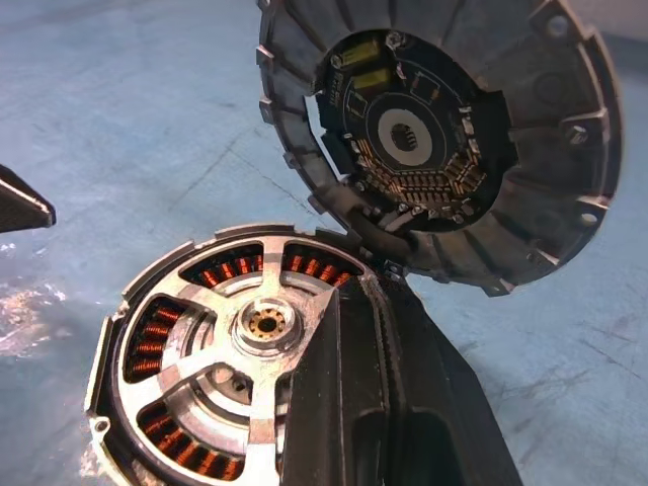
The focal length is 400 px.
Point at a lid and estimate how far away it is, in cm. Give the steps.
Pixel: (462, 152)
Endpoints: (286, 147), (621, 147)
Apparent size = 621 - 286 = 335 px
Physical size ≈ 7.6 cm
Distance from the camera = focal length × physical size / apparent size = 400 × 7.6 / 335 = 9.1 cm
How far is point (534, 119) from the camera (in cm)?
6.8
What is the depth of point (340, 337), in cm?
7.0
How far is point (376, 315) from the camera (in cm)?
7.7
